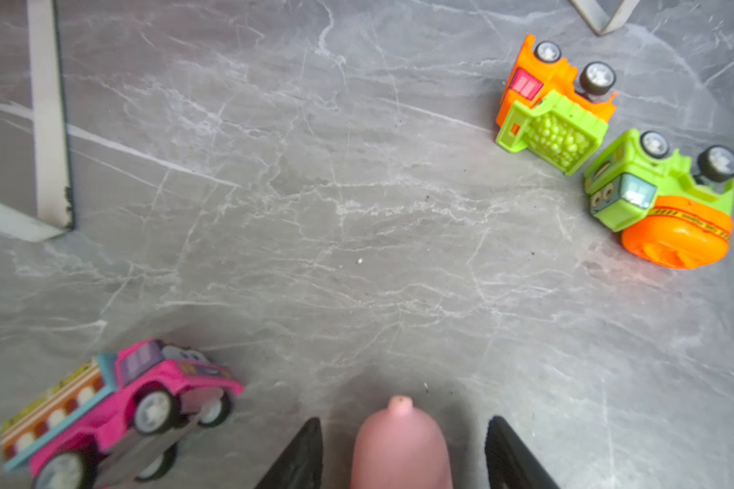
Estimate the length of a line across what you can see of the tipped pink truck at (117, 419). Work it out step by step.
Actual size ≈ 4.2 cm
Opposite edges: (79, 367), (160, 477)
Size in pixels = √((160 − 79)² + (477 − 367)²) = 137 px
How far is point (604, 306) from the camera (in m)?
0.12
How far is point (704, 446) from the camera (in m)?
0.11
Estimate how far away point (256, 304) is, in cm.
11.8
